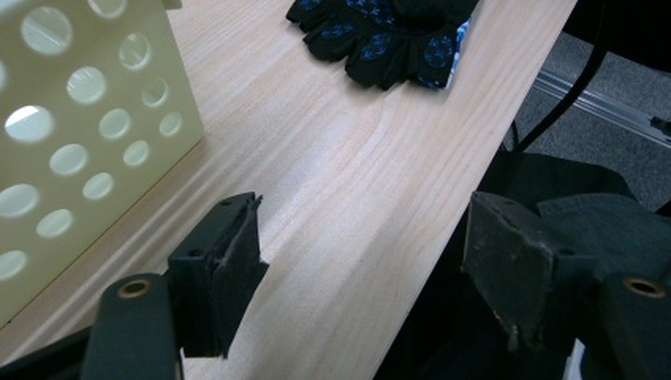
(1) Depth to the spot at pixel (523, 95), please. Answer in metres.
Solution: Roughly 0.169 metres.
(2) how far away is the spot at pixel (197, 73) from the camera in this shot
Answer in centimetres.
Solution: Roughly 16.0 centimetres.
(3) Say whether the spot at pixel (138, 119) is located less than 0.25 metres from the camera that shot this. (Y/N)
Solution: Y.
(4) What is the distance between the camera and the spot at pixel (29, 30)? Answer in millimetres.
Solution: Roughly 68 millimetres.
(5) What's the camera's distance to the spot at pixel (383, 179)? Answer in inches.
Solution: Roughly 5.5 inches.
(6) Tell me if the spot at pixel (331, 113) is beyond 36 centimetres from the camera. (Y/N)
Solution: N.
